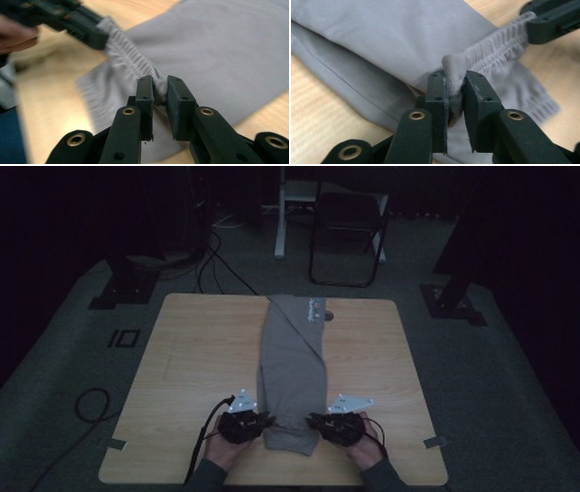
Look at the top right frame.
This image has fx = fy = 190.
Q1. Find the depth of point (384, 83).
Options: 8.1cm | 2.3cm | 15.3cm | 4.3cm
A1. 15.3cm

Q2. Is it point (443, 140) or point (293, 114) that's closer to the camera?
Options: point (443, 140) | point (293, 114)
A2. point (443, 140)

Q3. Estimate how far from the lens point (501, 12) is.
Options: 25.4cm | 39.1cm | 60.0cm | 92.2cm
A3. 25.4cm

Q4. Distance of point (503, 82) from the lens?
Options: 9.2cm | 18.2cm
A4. 18.2cm

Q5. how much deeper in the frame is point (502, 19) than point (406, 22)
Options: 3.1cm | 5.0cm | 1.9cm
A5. 5.0cm

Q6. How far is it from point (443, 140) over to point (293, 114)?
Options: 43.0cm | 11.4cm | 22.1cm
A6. 11.4cm

